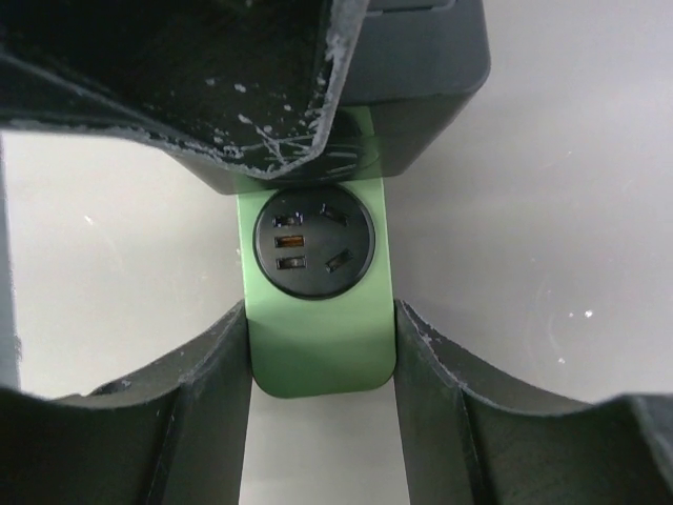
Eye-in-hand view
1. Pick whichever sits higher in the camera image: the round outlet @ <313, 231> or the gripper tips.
The round outlet @ <313, 231>
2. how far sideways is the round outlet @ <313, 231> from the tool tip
Left: 0.3 centimetres
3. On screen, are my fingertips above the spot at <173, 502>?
Yes
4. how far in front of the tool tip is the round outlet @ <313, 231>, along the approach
0.6 centimetres
